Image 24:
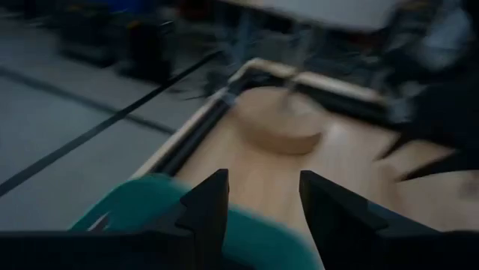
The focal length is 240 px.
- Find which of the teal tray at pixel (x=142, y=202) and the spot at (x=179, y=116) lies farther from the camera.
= spot at (x=179, y=116)
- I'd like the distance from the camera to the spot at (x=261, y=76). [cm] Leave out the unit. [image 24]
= 49
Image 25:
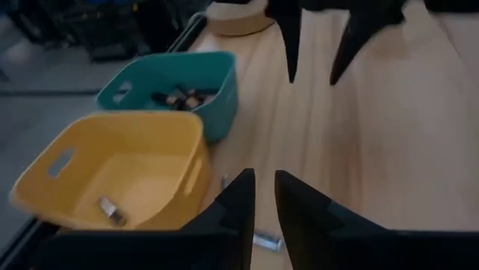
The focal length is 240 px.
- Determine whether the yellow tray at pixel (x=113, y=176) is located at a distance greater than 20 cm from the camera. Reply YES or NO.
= YES
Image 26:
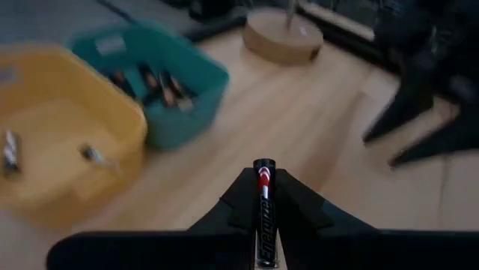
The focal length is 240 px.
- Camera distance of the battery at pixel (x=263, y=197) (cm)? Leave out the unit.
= 9
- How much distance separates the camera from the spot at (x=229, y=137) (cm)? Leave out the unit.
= 27
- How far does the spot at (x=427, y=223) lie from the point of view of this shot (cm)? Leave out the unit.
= 24
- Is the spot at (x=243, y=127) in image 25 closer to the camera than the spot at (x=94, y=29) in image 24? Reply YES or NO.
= YES
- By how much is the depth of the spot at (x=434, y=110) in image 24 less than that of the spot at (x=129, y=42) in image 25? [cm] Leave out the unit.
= 212
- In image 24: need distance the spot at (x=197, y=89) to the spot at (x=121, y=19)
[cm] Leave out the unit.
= 85
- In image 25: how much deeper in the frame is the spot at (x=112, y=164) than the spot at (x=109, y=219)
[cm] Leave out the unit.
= 5
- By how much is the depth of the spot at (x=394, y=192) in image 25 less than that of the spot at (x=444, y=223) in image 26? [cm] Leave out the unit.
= 5
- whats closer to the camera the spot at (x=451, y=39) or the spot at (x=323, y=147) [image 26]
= spot at (x=451, y=39)
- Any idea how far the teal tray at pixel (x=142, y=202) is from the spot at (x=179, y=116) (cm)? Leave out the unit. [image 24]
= 164
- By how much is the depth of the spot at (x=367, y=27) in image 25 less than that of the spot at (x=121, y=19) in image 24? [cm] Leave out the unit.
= 183
